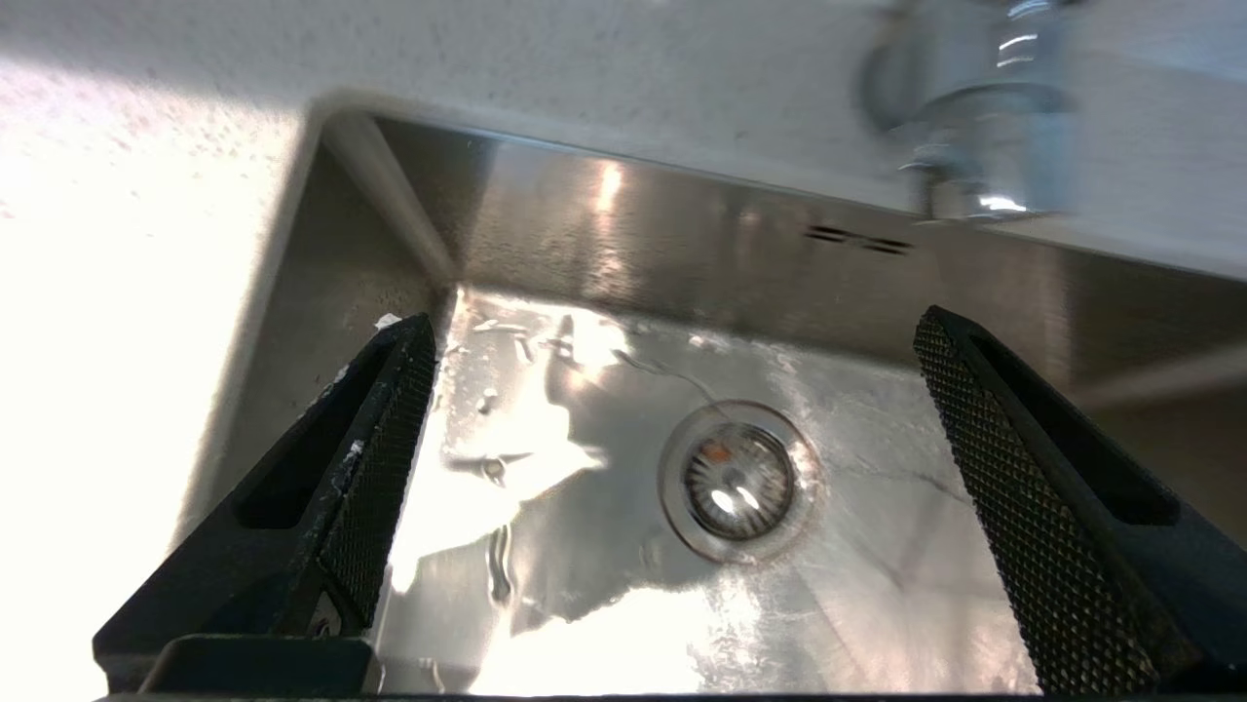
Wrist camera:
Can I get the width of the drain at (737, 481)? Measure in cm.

12.1

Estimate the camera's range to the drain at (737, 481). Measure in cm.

49.1

